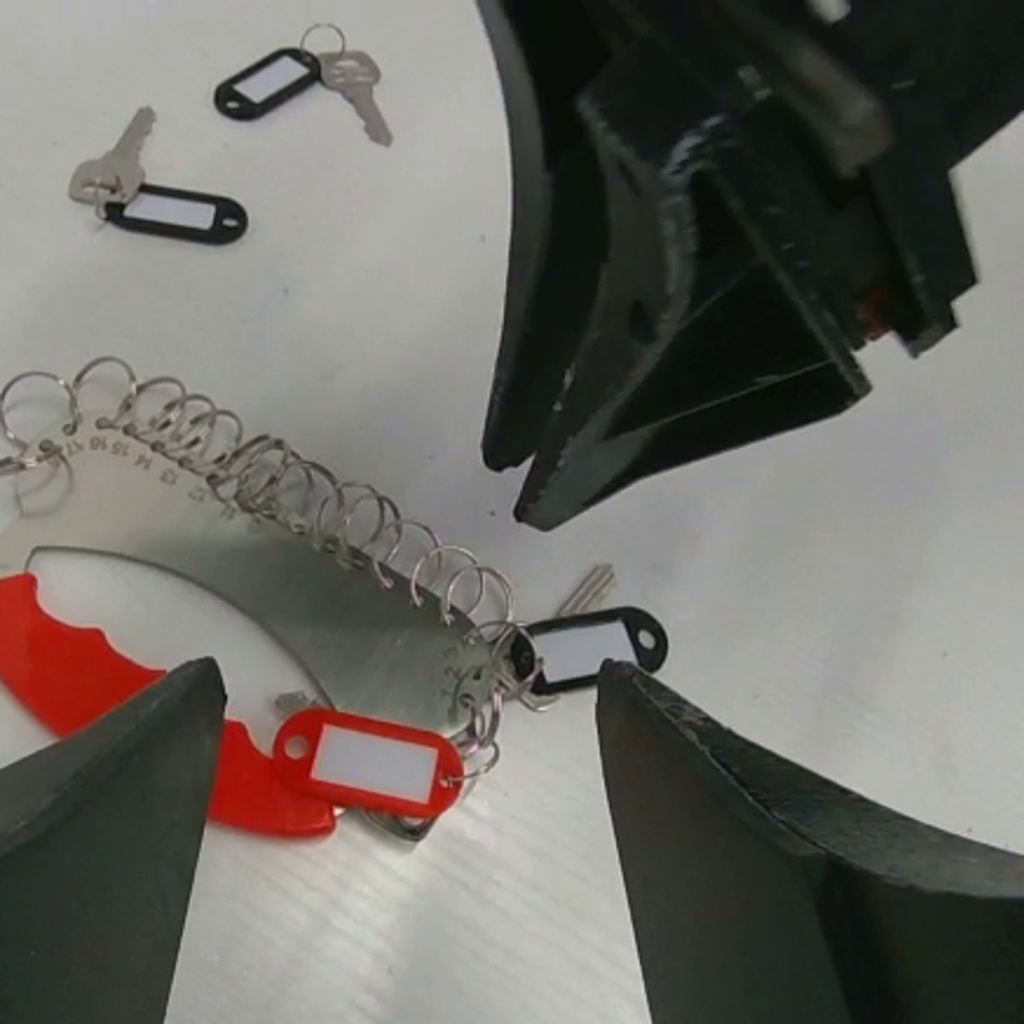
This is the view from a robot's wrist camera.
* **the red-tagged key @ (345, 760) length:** 0.05 metres
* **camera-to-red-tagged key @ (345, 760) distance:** 0.23 metres
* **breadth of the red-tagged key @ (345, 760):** 0.02 metres
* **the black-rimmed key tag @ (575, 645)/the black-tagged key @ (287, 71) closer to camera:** The black-rimmed key tag
